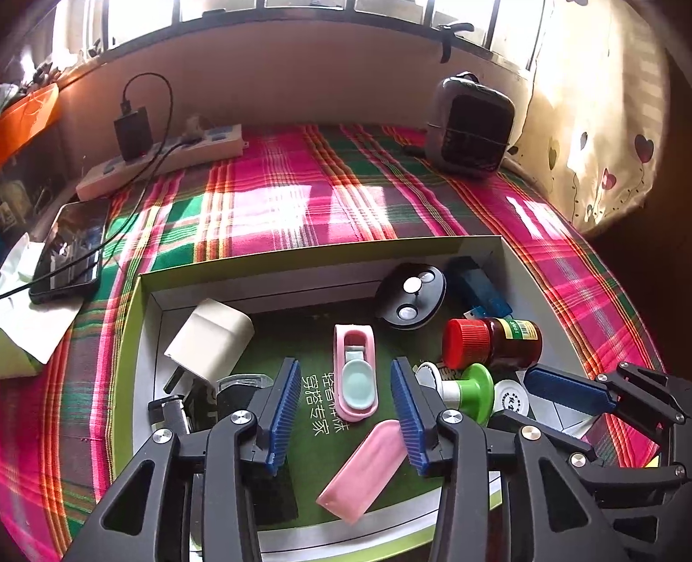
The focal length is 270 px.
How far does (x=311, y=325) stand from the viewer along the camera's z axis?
15.3 cm

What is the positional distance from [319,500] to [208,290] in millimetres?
121

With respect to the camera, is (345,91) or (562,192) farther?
(562,192)

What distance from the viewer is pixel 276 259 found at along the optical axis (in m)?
0.143

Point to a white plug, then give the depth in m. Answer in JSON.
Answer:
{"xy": [212, 340], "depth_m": 0.117}

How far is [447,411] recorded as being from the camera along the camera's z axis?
0.076 m

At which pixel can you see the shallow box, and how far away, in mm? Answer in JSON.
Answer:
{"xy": [300, 254], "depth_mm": 145}

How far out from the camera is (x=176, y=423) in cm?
9.4

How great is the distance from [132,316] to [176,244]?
9.5 cm

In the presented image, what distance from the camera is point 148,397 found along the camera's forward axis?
104 mm

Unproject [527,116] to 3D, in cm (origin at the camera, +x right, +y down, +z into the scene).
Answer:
(37.4, -34.7, 39.2)

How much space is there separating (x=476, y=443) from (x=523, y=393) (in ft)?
0.268

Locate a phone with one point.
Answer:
(70, 256)

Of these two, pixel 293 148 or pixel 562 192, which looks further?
pixel 562 192

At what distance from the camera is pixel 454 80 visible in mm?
250

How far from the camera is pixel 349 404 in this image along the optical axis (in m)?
0.105

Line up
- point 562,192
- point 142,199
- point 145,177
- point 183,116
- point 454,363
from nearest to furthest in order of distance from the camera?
point 454,363 → point 142,199 → point 145,177 → point 183,116 → point 562,192

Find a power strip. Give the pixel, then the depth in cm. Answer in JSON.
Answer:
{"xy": [168, 161], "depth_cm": 26.4}

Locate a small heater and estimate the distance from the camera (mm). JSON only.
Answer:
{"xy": [470, 128], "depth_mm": 278}

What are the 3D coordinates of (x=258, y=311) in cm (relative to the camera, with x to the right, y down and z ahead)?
(-5.1, 1.8, 15.4)

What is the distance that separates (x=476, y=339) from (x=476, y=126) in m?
0.289

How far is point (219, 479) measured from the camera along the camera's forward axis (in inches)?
1.91
